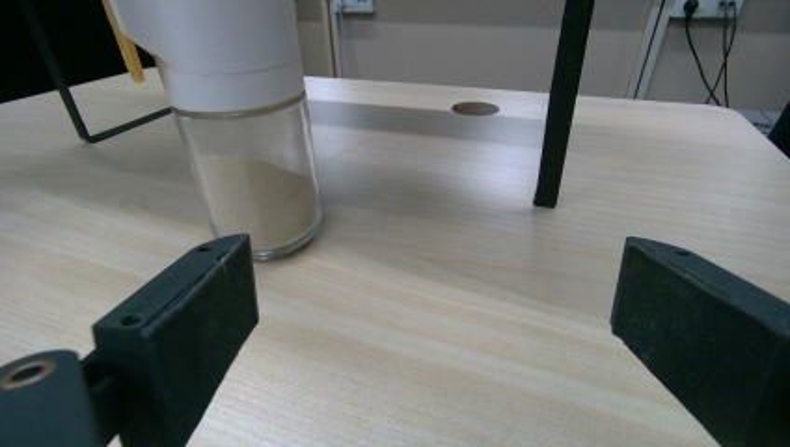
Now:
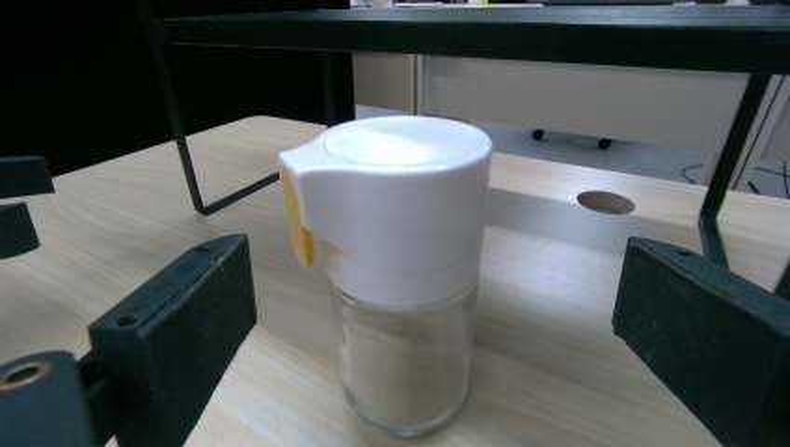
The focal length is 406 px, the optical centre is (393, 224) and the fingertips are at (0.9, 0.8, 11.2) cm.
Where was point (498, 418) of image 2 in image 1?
[351, 244]
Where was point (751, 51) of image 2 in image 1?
out of view
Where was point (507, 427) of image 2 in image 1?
[359, 249]
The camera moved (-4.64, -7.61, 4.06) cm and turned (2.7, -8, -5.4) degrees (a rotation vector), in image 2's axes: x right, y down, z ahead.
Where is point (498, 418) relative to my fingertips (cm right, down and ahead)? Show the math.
Same point in image 1: (351, 244)
Lens distortion: small
Corrected for the turn = (351, 244) rotated by (-2.7, 8, 5.4) degrees = (405, 262)
Disparity in y = 262 - 418 = -156 px
Pixels from centre = 262 - 224 = 38 px
Depth = (focal length · move down - pixels from centre · move ahead) / disparity = (406 · (-7.61) - 38 · 4.06) / (-156) = (-3089.66 - 154.28) / (-156) = -3243.94 / (-156) = 20.8 cm
Right of the camera = (x - centre x) · depth / focal length = (498 - 393) · 20.8 / 406 = 5.4 cm
Down from the camera = (y - centre y) · depth / focal length = (418 - 224) · 20.8 / 406 = 9.9 cm
From the fingertips = (right, down, depth) - fingertips = (5.4, 9.9, 20.8) - (0.9, 0.8, 11.2) = (4.5, 9.1, 9.6) cm
If I closed now, would that point be between the fingertips? no
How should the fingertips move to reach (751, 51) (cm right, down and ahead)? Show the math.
Same point in image 1: out of view, so can't triangulate
Depth by eye ≈ 12.4 cm
Right of the camera = (x - centre x) · depth / focal length = (751 - 393) · 12.4 / 406 = 10.9 cm
Down from the camera = (y - centre y) · depth / focal length = (51 - 224) · 12.4 / 406 = -5.3 cm
From the fingertips = (right, down, depth) - fingertips = (10.9, -5.3, 12.4) - (0.9, 0.8, 11.2) = (10.0, -6.1, 1.2) cm
If I closed now, would that point be between the fingertips? no
